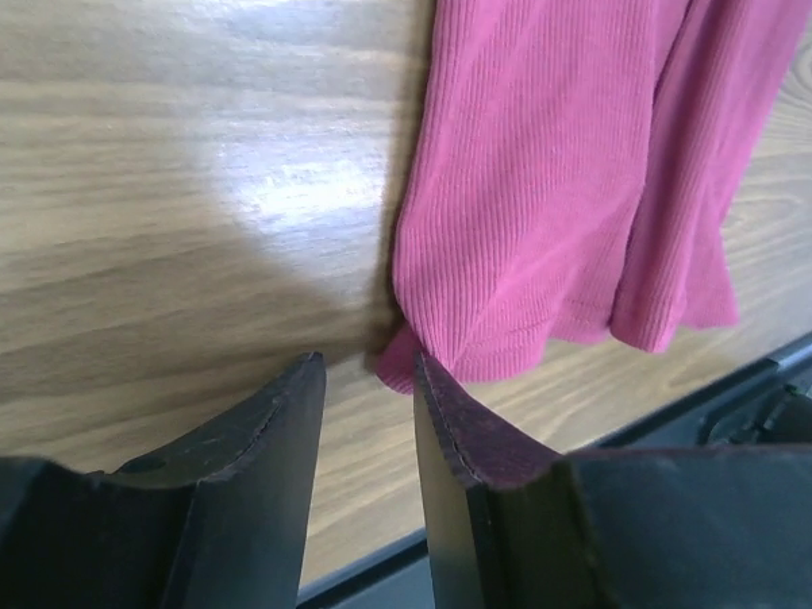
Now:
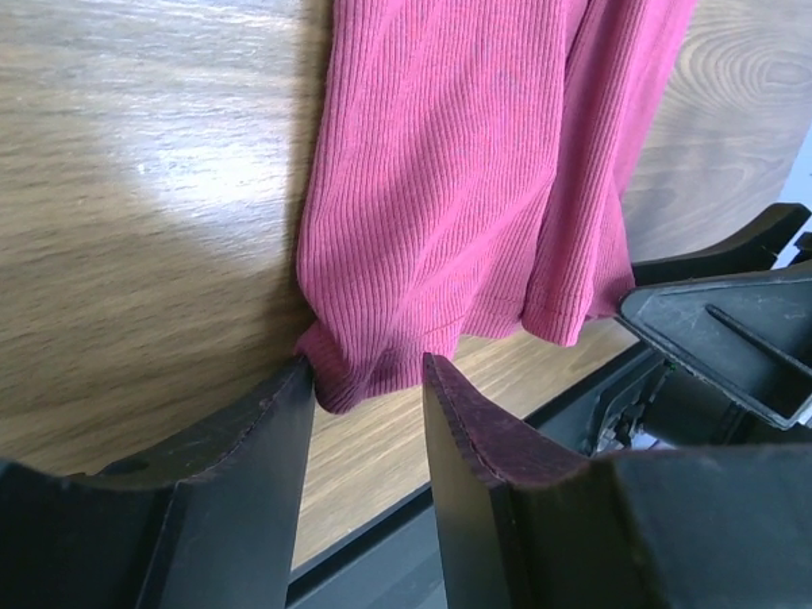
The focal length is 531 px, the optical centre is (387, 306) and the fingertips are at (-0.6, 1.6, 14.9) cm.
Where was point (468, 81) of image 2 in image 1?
[557, 100]
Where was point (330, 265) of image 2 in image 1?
[418, 267]
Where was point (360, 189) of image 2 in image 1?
[448, 200]
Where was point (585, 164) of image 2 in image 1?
[679, 173]
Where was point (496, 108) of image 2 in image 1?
[586, 123]
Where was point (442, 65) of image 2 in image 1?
[530, 85]
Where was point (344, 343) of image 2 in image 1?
[428, 342]
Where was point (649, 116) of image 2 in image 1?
[758, 124]
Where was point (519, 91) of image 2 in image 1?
[610, 106]
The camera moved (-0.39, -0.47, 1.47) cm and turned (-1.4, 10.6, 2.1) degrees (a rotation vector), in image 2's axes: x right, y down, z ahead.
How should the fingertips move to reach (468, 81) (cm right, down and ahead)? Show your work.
Same point in image 1: (557, 100)
Lens distortion: small
Without the rotation = (557, 100) rotated by (1.4, -10.6, -2.1) degrees = (447, 89)
Parallax in x = 447 - 468 = -21 px
Pixels from centre = 447 - 387 = 60 px
Depth = (focal length * move right - pixels from centre * move ahead) / parallax = (531 * (-0.39) - 60 * 1.47) / (-21) = (-207.09 - 88.2) / (-21) = -295.29 / (-21) = 14.1 cm
Right of the camera = (x - centre x) * depth / focal length = (468 - 387) * 14.1 / 531 = 2.2 cm
Down from the camera = (y - centre y) * depth / focal length = (81 - 306) * 14.1 / 531 = -6.0 cm
Offset = (right, down, depth) - fingertips = (2.2, -6.0, 14.1) - (-0.6, 1.6, 14.9) = (2.8, -7.6, -0.8) cm
Between the fingers? no
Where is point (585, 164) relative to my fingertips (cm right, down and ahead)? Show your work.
Same point in image 1: (679, 173)
Lens distortion: small
Without the rotation = (679, 173) rotated by (1.4, -10.6, -2.1) degrees = (558, 162)
Parallax in x = 558 - 585 = -27 px
Pixels from centre = 558 - 387 = 171 px
Depth = (focal length * move right - pixels from centre * move ahead) / parallax = (531 * (-0.39) - 171 * 1.47) / (-27) = (-207.09 - 251.37) / (-27) = -458.46 / (-27) = 17.0 cm
Right of the camera = (x - centre x) * depth / focal length = (585 - 387) * 17.0 / 531 = 6.3 cm
Down from the camera = (y - centre y) * depth / focal length = (164 - 306) * 17.0 / 531 = -4.5 cm
Offset = (right, down, depth) - fingertips = (6.3, -4.5, 17.0) - (-0.6, 1.6, 14.9) = (6.9, -6.1, 2.1) cm
Between the fingers? no
